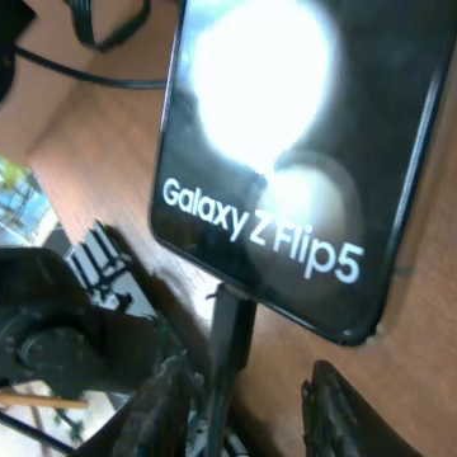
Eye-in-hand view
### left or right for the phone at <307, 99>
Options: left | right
right

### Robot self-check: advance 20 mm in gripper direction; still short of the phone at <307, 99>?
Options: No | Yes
No

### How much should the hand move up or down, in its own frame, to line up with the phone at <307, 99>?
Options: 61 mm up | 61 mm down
61 mm up

